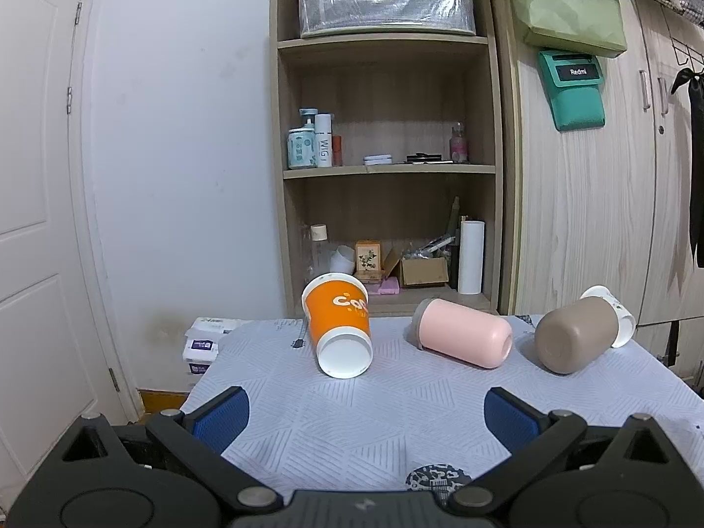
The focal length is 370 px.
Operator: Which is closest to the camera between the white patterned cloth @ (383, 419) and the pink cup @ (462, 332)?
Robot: The white patterned cloth.
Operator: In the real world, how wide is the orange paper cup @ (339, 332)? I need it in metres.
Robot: 0.072 metres or so.
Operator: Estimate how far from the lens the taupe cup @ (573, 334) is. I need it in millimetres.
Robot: Its depth is about 355 millimetres.
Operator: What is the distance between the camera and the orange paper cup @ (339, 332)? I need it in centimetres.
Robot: It's roughly 38.8 centimetres from the lens.
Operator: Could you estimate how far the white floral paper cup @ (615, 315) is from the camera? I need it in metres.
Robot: About 0.388 metres.
